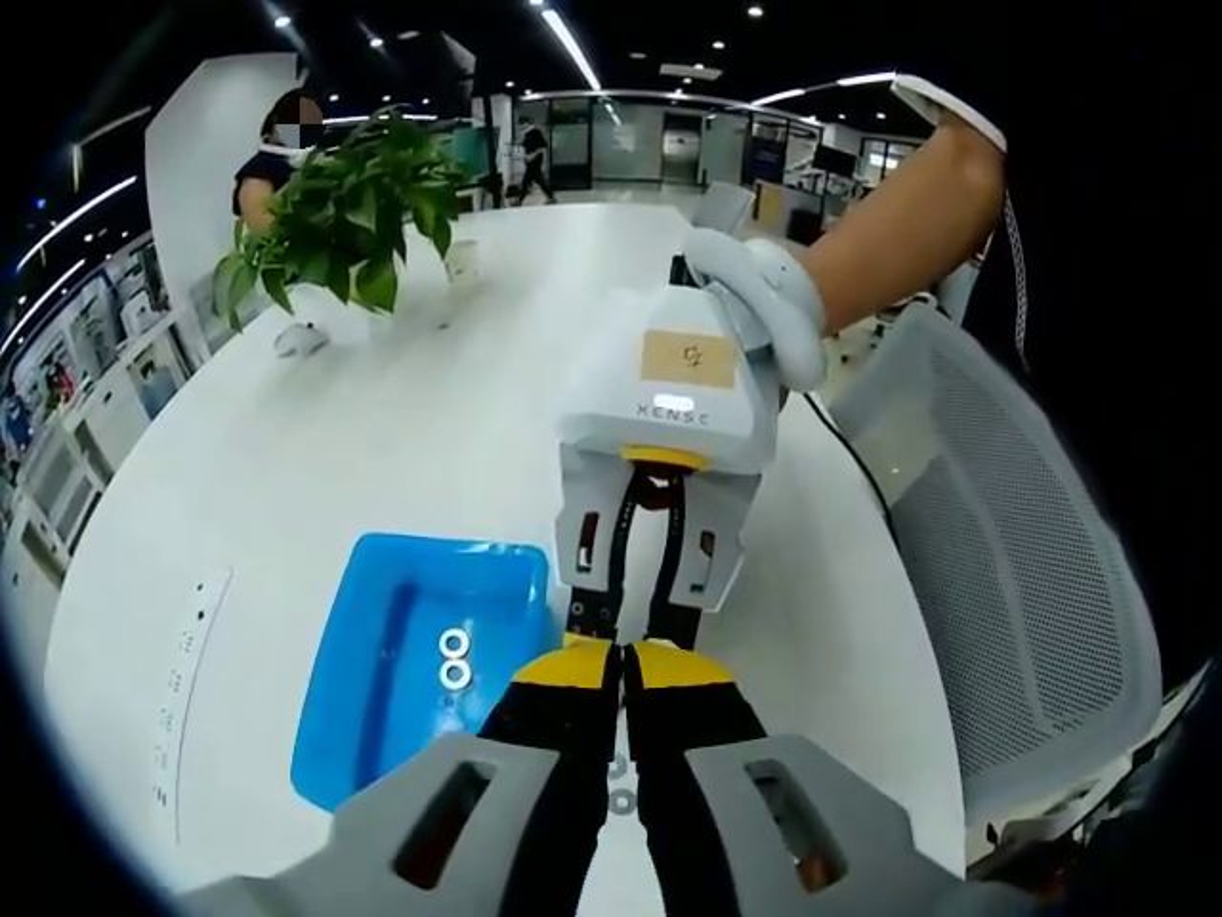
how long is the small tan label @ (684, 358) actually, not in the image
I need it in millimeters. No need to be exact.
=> 26
